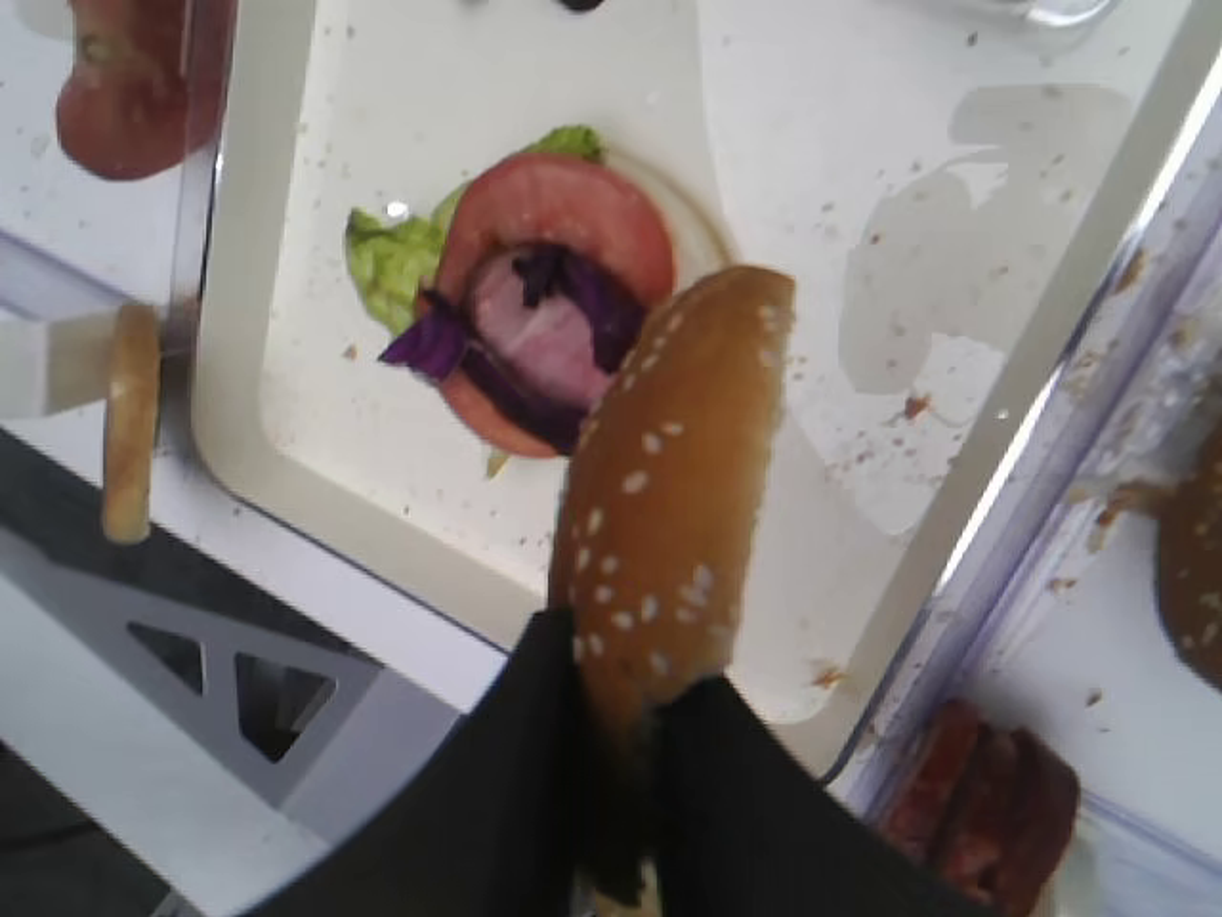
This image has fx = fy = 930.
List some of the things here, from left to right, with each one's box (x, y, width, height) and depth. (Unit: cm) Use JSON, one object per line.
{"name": "clear plastic container", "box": [0, 0, 235, 416], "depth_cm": 29.6}
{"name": "tomato slice", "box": [55, 0, 180, 180], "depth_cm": 29.4}
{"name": "white tray", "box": [193, 0, 995, 774], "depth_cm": 24.0}
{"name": "green lettuce", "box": [344, 126, 261, 210], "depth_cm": 27.9}
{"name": "purple cabbage", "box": [378, 245, 267, 210], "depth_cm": 26.7}
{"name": "tomato slice", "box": [435, 153, 241, 304], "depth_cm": 25.1}
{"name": "bottom burger bun", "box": [439, 147, 294, 311], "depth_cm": 25.7}
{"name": "clear plastic container", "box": [838, 111, 384, 806], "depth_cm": 26.1}

